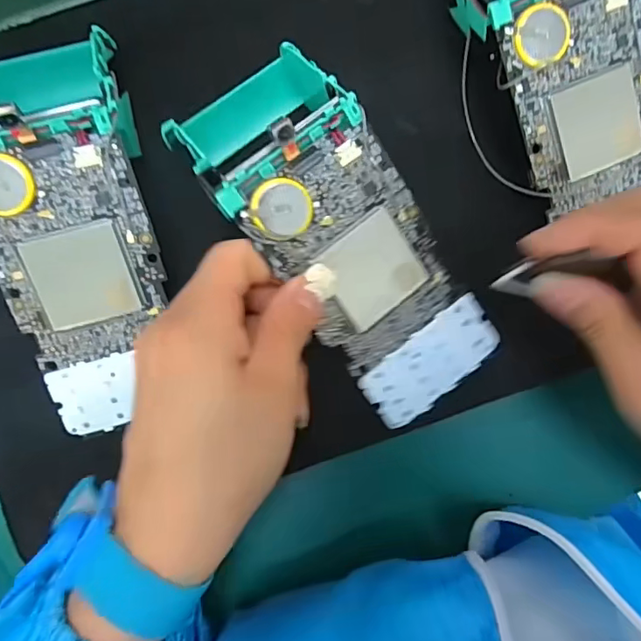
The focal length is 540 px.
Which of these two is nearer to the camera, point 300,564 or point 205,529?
point 205,529

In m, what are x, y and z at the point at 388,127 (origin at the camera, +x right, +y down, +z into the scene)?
(0.034, -0.097, 0.264)

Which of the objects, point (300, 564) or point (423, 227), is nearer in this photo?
point (423, 227)

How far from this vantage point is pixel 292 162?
0.698 feet

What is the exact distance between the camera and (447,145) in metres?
0.261

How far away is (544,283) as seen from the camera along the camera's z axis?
0.203 metres

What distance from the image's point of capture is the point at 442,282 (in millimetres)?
242

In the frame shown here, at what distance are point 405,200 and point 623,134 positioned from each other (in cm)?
10.5

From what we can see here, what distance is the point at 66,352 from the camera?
9.79 inches

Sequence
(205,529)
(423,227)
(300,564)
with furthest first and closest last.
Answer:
(300,564) → (423,227) → (205,529)

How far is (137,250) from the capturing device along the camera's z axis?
0.773 feet

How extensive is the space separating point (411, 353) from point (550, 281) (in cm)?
7.2

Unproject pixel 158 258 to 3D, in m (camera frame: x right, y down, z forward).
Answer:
(-0.070, -0.027, 0.239)

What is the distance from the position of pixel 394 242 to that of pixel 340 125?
2.11 inches

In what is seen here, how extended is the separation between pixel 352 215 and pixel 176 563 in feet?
0.473

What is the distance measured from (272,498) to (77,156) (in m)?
0.211

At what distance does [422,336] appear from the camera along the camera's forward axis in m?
0.247

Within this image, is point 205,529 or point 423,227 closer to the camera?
point 205,529

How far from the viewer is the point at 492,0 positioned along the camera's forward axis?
0.694 ft

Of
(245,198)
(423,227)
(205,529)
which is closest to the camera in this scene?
(205,529)

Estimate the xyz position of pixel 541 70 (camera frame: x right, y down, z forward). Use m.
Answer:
(0.094, -0.106, 0.220)

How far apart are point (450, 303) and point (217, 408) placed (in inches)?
4.68

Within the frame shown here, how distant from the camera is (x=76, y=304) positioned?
9.48 inches
